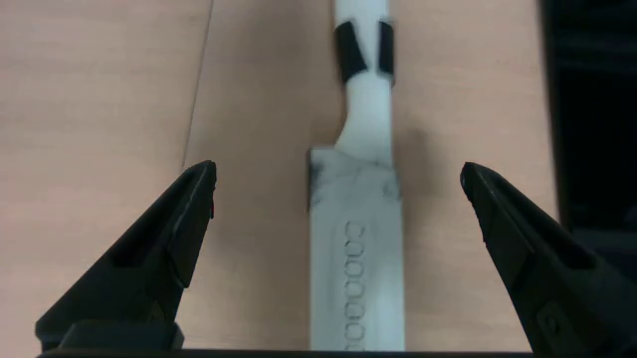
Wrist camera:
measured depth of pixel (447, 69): 20 centimetres.
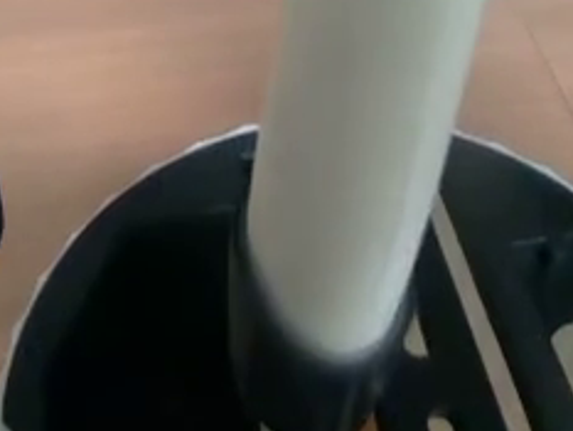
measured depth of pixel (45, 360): 16 centimetres.
